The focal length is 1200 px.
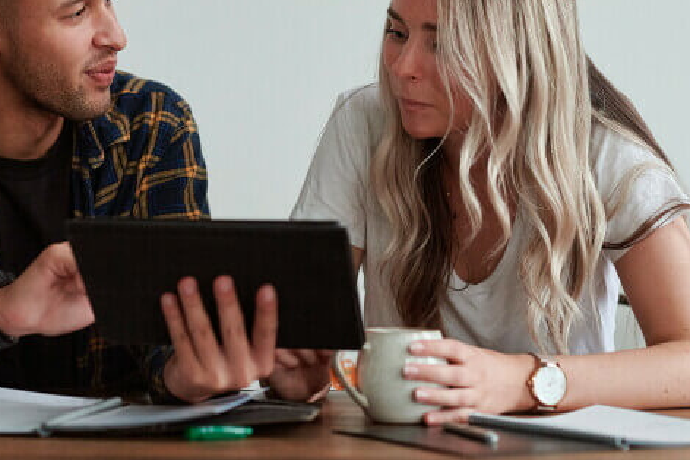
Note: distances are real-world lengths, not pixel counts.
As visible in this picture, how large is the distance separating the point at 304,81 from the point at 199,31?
1.08 ft

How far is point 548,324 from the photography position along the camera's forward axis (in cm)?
171

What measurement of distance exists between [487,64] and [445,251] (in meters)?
0.31

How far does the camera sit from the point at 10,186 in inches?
72.1

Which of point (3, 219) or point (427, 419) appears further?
point (3, 219)

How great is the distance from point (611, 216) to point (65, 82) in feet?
2.71

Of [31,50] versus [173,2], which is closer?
[31,50]

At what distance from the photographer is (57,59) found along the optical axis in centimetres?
181

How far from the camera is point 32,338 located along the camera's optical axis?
1.80 m

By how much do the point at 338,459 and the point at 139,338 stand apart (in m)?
0.32

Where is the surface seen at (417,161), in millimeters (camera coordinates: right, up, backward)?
(109, 105, -1839)

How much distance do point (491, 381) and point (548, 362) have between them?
10 cm

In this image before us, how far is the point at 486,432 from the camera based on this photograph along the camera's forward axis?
45.1 inches

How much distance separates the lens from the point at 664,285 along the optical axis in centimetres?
161

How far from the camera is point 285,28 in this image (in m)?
3.35

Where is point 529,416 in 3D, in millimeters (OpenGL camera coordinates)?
(199, -202, -1338)

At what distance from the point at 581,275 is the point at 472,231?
190mm

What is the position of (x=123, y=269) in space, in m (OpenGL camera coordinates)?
(-0.22, -0.04, -1.20)

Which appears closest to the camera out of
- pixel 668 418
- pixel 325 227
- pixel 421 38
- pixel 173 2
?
pixel 325 227

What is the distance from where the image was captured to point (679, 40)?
3487mm

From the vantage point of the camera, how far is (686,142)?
139 inches

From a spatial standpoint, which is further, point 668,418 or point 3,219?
point 3,219

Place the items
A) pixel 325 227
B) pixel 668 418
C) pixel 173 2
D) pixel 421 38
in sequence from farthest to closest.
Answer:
pixel 173 2 > pixel 421 38 > pixel 668 418 > pixel 325 227
